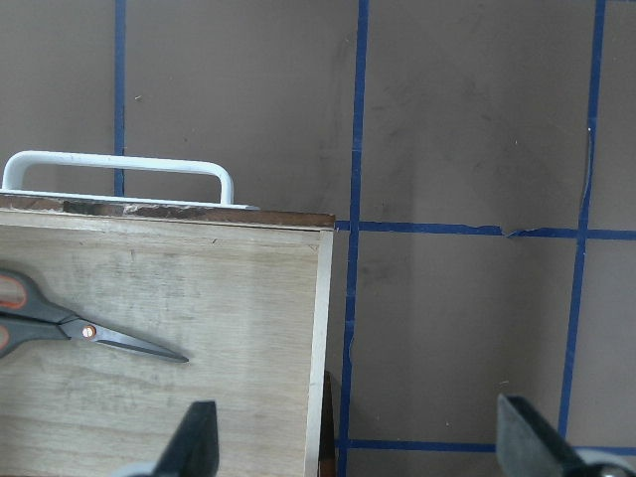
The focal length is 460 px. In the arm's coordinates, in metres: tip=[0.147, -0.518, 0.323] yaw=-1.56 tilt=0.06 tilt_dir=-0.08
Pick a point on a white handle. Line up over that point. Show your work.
White handle: pixel (21, 161)
Spot straight below the gripper: (332, 282)
Offset right in the picture ≈ -0.226 m
Offset up in the picture ≈ 0.112 m
Picture right, in the arm's axes = (cos(yaw), sin(yaw)) = (cos(-1.56), sin(-1.56)) = (0.011, -1.000)
Picture up, in the arm's axes = (-sin(yaw), cos(yaw)) = (1.000, 0.011)
Move = offset right × picture right + offset up × picture up = -0.226 × (0.011, -1.000) + 0.112 × (1.000, 0.011) = (0.110, 0.227) m
Target = tip + move = (0.147, -0.518) + (0.110, 0.227) = (0.257, -0.291) m
Length of the move = √(0.110² + 0.227²) = 0.252 m
Lined up already (within 0.02 m)? 0.252 ≥ 0.02, so no
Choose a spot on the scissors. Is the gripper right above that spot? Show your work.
Scissors: pixel (30, 317)
Spot straight below the gripper: (332, 282)
Offset right in the picture ≈ -0.239 m
Offset up in the picture ≈ -0.005 m
Picture right, in the arm's axes = (cos(yaw), sin(yaw)) = (cos(-1.56), sin(-1.56)) = (0.011, -1.000)
Picture up, in the arm's axes = (-sin(yaw), cos(yaw)) = (1.000, 0.011)
Move = offset right × picture right + offset up × picture up = -0.239 × (0.011, -1.000) + (-0.005) × (1.000, 0.011) = (-0.008, 0.239) m
Target = tip + move = (0.147, -0.518) + (-0.008, 0.239) = (0.139, -0.279) m
Length of the move = √((-0.008)² + 0.239²) = 0.239 m
Lined up (within 0.02 m)? 0.239 ≥ 0.02, so no
